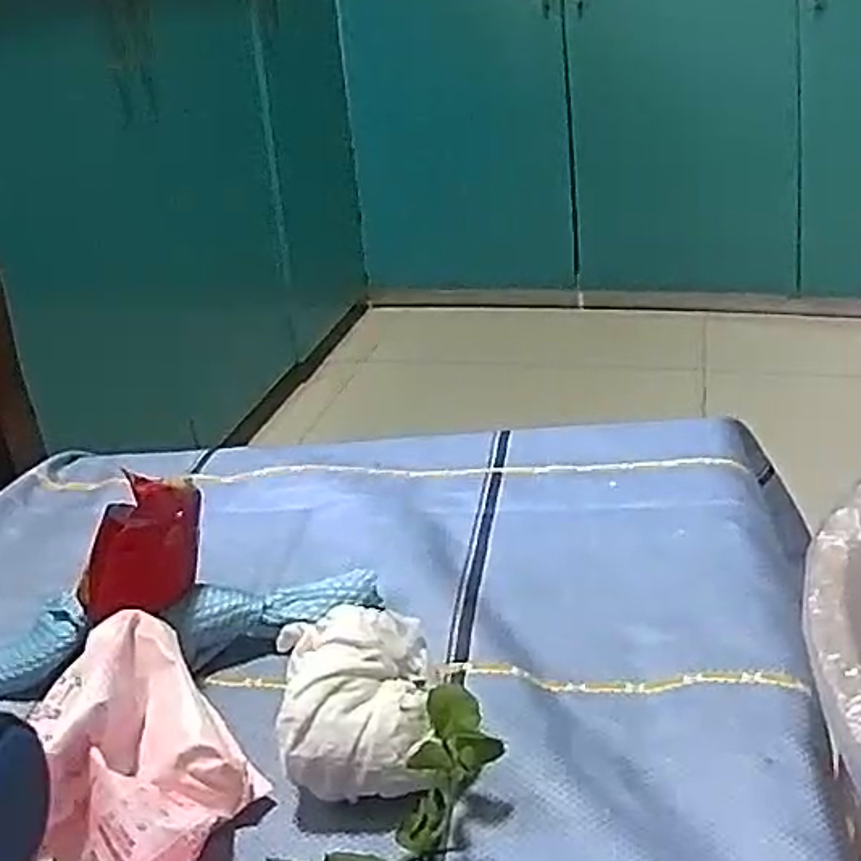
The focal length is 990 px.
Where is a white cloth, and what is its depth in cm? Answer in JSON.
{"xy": [350, 715], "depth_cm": 28.7}
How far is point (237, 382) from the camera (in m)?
1.460
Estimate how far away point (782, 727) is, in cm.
30.4
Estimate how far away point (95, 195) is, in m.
1.060
